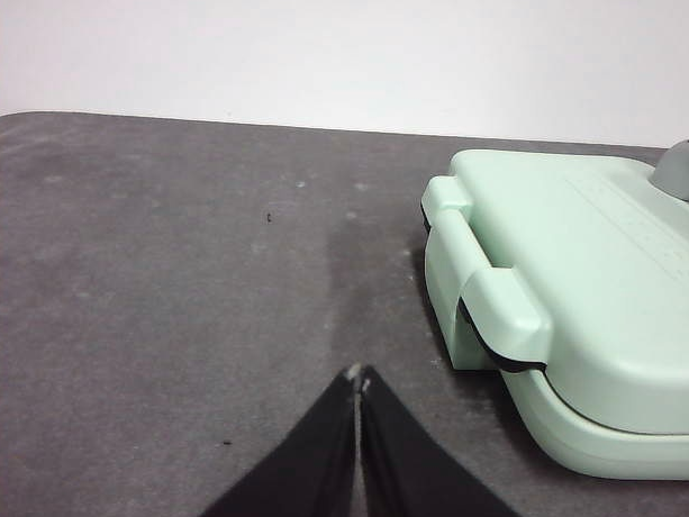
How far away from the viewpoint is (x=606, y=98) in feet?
2.320

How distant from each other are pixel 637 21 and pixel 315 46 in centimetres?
41.8

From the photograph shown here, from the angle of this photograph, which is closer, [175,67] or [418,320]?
[418,320]

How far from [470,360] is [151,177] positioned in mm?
376

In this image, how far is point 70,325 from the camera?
0.320 m

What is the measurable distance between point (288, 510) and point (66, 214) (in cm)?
44.1

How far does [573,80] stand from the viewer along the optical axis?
2.270 feet

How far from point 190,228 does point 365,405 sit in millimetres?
364

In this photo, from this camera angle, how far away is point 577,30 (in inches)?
25.87

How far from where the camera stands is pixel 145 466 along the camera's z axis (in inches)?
9.46

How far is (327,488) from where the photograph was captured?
79 millimetres

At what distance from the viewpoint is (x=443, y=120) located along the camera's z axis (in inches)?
28.03

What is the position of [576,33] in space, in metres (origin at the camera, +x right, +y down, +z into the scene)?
(0.300, -0.292, 0.659)

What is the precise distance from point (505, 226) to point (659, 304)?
0.089m

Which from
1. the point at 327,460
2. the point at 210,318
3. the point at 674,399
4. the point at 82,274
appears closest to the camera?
the point at 327,460

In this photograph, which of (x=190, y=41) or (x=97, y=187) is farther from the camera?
(x=190, y=41)

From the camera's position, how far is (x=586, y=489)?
24.4cm

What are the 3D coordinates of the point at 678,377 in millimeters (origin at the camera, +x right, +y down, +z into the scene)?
(128, 46, 194)

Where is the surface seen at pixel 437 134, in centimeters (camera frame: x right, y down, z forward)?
(13.2, -17.6, 72.1)

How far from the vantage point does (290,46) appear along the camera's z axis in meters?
0.647

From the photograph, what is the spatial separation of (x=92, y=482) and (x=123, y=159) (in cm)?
40.1

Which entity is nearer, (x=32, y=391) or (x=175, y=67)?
(x=32, y=391)

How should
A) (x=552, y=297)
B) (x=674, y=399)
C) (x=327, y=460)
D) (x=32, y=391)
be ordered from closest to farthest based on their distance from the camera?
1. (x=327, y=460)
2. (x=674, y=399)
3. (x=552, y=297)
4. (x=32, y=391)
